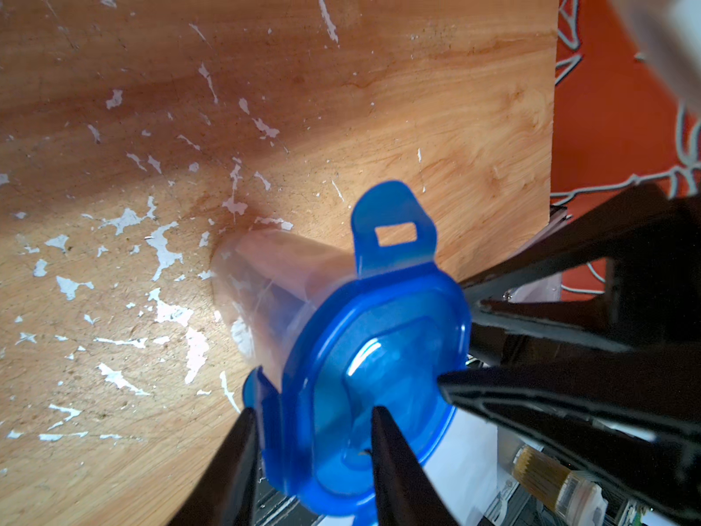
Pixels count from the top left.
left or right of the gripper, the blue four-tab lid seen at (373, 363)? right
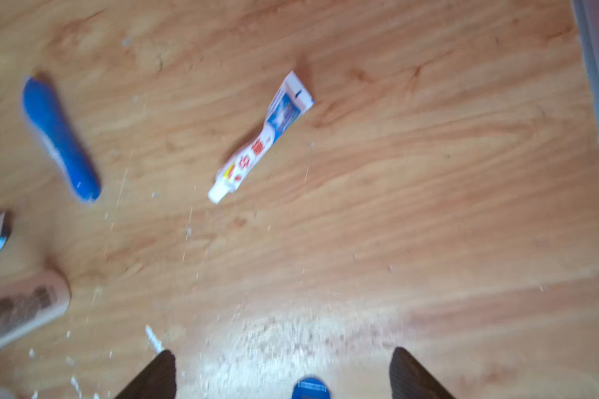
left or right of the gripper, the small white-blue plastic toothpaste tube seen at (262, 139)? left
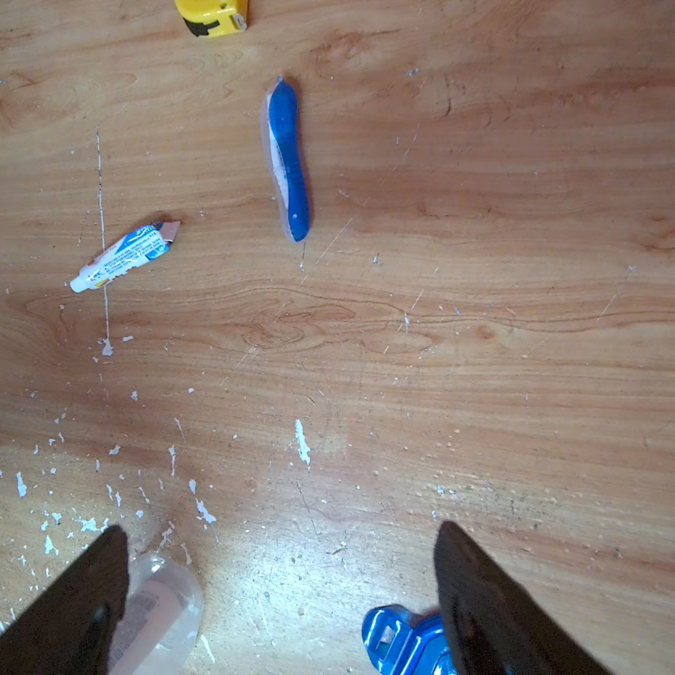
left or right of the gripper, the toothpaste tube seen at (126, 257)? left
